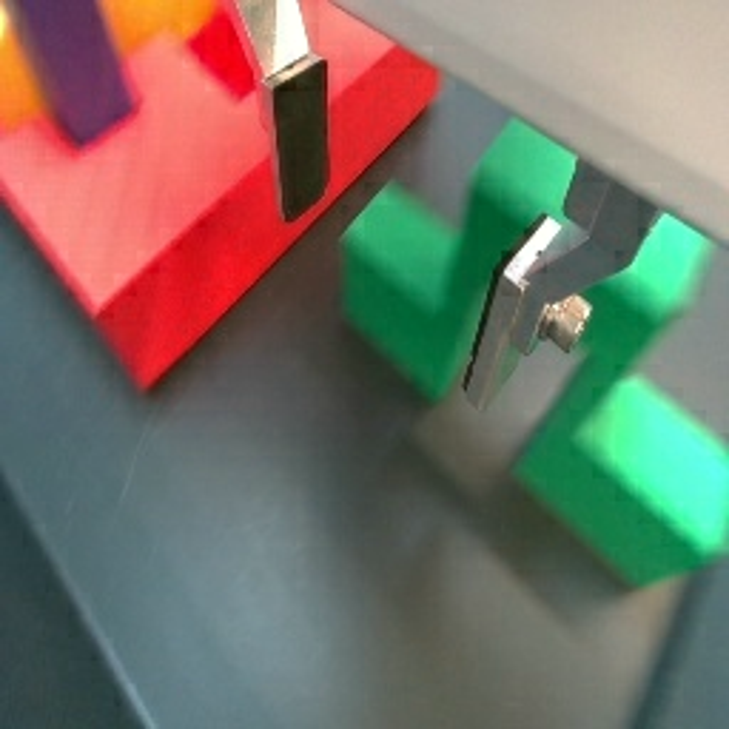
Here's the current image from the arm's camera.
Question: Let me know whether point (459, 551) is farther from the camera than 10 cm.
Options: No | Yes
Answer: Yes

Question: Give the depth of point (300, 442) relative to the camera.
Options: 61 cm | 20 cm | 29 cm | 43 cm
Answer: 20 cm

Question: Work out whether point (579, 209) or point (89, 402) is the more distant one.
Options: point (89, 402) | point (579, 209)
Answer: point (89, 402)

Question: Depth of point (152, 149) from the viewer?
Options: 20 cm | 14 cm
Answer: 20 cm

